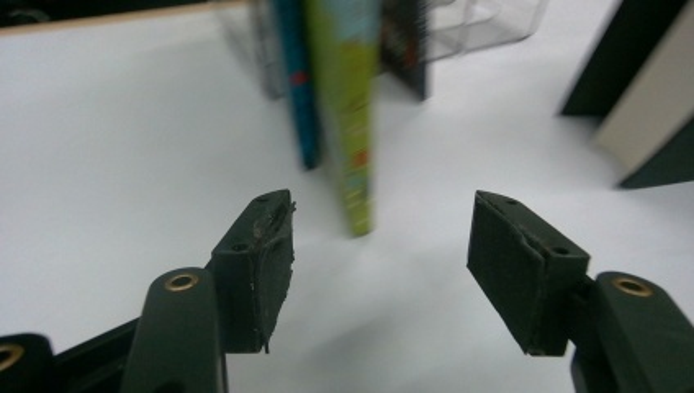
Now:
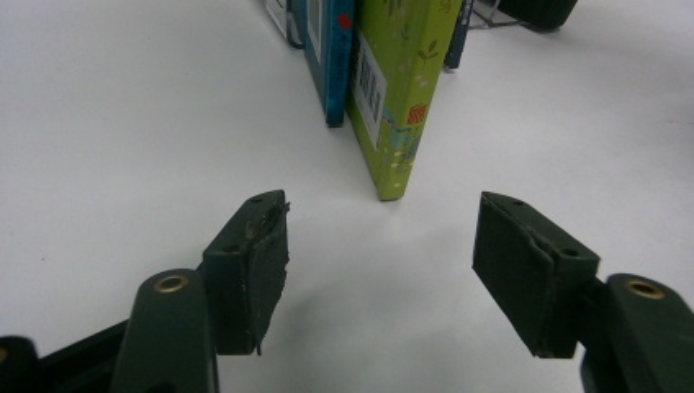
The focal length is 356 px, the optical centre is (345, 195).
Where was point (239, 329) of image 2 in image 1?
on the gripper
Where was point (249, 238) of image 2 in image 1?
on the gripper
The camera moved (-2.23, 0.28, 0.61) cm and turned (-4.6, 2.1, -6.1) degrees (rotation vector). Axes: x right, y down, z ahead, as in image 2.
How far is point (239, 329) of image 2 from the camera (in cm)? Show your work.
Match in image 1: it moves with the camera, so can't triangulate
Estimated depth ≈ 7.2 cm
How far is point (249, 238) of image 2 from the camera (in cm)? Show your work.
Match in image 1: it moves with the camera, so can't triangulate
Estimated depth ≈ 7.4 cm
